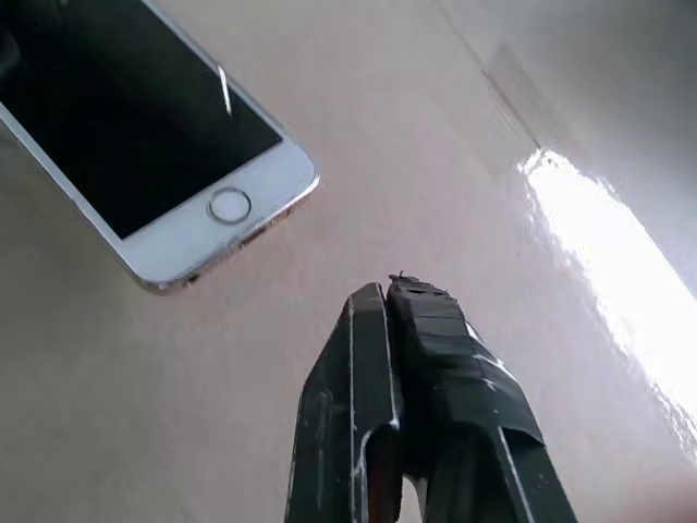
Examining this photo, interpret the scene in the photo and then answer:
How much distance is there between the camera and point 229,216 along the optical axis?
0.109 metres

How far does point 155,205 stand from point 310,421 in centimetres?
7.0

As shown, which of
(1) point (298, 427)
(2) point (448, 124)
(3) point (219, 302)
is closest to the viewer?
(1) point (298, 427)

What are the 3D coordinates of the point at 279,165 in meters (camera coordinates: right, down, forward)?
(-0.017, -0.026, 0.118)

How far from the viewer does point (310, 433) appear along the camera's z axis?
59 millimetres

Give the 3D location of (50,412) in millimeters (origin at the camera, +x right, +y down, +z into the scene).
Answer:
(-69, 36, 101)

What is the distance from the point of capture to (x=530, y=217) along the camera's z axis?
17.1cm

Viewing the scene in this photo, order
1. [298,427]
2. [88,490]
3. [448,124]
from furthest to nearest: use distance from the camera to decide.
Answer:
[448,124] > [88,490] > [298,427]

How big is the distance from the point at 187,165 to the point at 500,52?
16.4cm

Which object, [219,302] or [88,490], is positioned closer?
[88,490]

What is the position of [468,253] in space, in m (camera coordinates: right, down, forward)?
(0.046, -0.003, 0.156)

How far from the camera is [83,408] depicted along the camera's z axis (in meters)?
0.103

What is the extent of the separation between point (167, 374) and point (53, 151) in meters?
0.062

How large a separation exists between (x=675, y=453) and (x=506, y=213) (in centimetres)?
10.6

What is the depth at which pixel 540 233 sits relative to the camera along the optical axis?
170 millimetres

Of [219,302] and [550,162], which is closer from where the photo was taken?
[219,302]

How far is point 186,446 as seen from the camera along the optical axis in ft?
0.351

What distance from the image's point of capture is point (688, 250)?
0.640ft

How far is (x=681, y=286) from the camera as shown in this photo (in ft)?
0.607

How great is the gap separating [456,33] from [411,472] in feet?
0.641

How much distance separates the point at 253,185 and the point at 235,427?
2.51 inches

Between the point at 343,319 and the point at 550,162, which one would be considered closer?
the point at 343,319

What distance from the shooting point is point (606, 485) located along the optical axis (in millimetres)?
140
